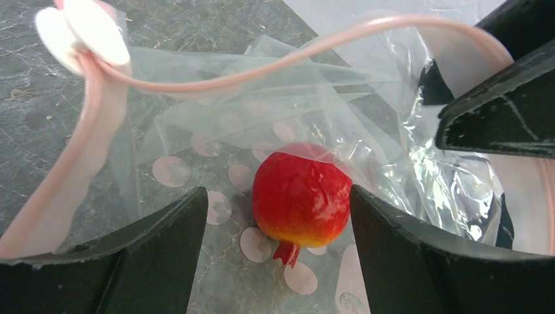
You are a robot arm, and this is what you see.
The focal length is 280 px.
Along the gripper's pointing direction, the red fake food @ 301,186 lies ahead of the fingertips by 1.4 centimetres.
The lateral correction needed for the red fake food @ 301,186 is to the right.
